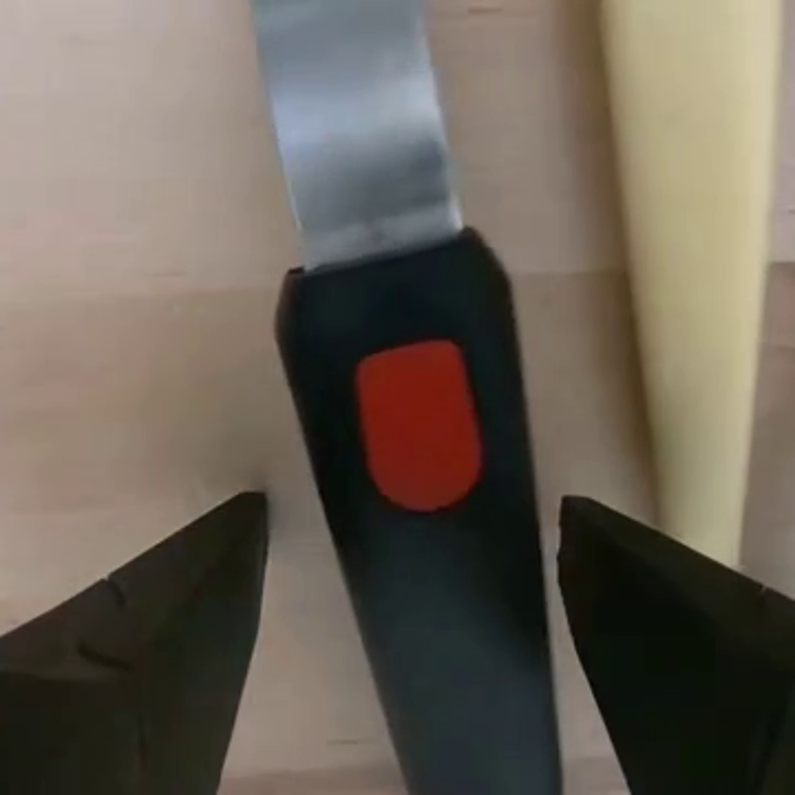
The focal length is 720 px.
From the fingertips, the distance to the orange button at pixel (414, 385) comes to 4 centimetres.
